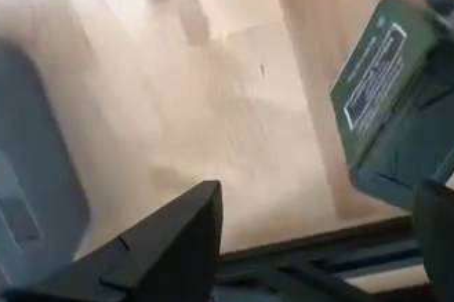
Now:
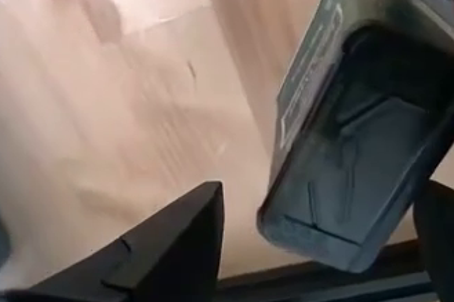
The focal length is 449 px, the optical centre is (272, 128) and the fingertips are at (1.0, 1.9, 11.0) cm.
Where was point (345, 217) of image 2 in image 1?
[417, 173]
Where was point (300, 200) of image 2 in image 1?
[386, 161]
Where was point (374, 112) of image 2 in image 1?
[443, 100]
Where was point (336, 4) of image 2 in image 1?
[391, 23]
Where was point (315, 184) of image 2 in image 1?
[398, 150]
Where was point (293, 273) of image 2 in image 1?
[347, 235]
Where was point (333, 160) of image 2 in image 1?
[413, 133]
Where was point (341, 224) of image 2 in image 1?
[414, 178]
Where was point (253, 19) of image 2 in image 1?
[315, 30]
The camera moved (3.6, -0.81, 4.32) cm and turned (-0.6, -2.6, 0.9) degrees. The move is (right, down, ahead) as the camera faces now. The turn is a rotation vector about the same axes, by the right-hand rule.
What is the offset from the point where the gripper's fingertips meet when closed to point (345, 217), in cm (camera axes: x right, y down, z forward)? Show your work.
Same point in image 1: (417, 173)
Lens distortion: small
Corrected for the turn = (417, 173) rotated by (0.6, 2.6, -0.9) degrees = (440, 166)
Parallax in x = 440 − 345 = 95 px
Pixels from centre = 440 − 272 = 168 px
Depth = (focal length × move right − pixels from centre × move ahead) / parallax = (449 × 3.6 − 168 × 4.32) / 95 = (1616.4 − 725.76) / 95 = 890.64 / 95 = 9.4 cm
Right of the camera = (x − centre x) × depth / focal length = (345 − 272) × 9.4 / 449 = 1.5 cm
Down from the camera = (y − centre y) × depth / focal length = (217 − 128) × 9.4 / 449 = 1.9 cm
From the fingertips = (right, down, depth) − fingertips = (1.5, 1.9, 9.4) − (1.0, 1.9, 11.0) = (0.5, 0.0, -1.6) cm
Is that point where the fingertips would close? yes
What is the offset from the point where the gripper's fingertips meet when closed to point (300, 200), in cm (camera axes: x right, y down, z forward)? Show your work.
Same point in image 1: (386, 161)
Lens distortion: small
Corrected for the turn = (386, 161) rotated by (0.6, 2.6, -0.9) degrees = (408, 155)
Parallax in x = 408 − 300 = 108 px
Pixels from centre = 408 − 272 = 136 px
Depth = (focal length × move right − pixels from centre × move ahead) / parallax = (449 × 3.6 − 136 × 4.32) / 108 = (1616.4 − 587.52) / 108 = 1028.88 / 108 = 9.5 cm
Right of the camera = (x − centre x) × depth / focal length = (300 − 272) × 9.5 / 449 = 0.6 cm
Down from the camera = (y − centre y) × depth / focal length = (200 − 128) × 9.5 / 449 = 1.5 cm
From the fingertips = (right, down, depth) − fingertips = (0.6, 1.5, 9.5) − (1.0, 1.9, 11.0) = (-0.4, -0.4, -1.5) cm
Is that point where the fingertips would close? yes
